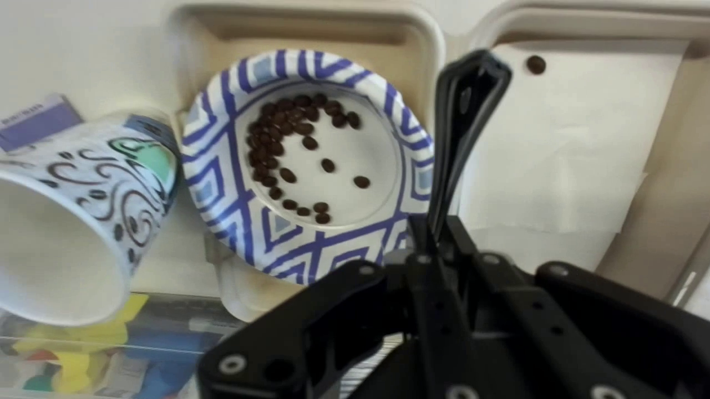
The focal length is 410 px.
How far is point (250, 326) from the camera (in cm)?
9.6
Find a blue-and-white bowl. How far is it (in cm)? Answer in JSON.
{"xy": [294, 248], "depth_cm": 27.8}
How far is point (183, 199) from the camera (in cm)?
29.5
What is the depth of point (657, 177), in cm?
25.5
